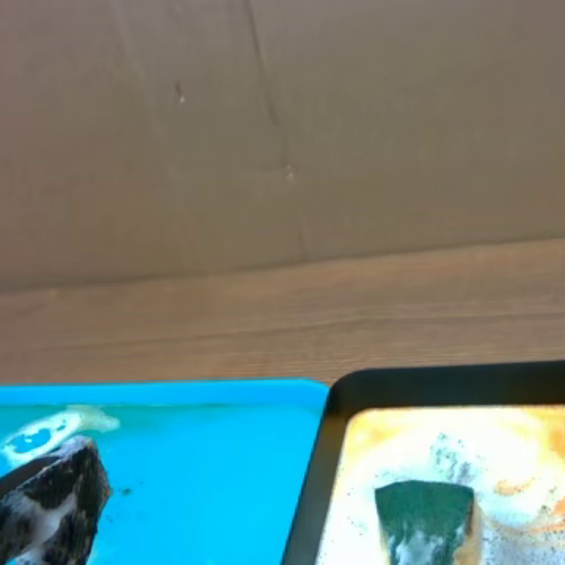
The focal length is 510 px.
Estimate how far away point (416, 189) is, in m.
0.592
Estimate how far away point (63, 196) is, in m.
0.663
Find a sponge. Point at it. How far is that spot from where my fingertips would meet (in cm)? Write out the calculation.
Where the fingertips would meet: at (342, 467), depth ~ 9.5 cm
Sponge: at (422, 518), depth ~ 25.4 cm
Ahead = object depth - fingertip depth = 25.4 - 9.5 = 15.9 cm
Right of the fingertips ~ 4.0 cm
Down from the fingertips ~ 8.4 cm
Total distance = sqrt(ahead**2 + right**2 + down**2) = sqrt(15.9**2 + 4.0**2 + 8.4**2) = 18.4 cm
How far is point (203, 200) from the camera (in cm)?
63.5
